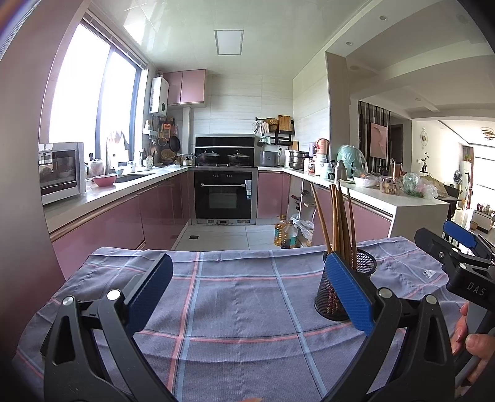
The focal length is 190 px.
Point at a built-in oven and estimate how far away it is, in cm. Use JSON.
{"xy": [225, 193], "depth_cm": 249.5}
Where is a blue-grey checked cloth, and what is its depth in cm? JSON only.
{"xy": [236, 328], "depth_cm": 23.2}
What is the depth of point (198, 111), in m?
2.718
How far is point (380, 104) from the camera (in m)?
2.887
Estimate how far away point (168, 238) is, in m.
1.650
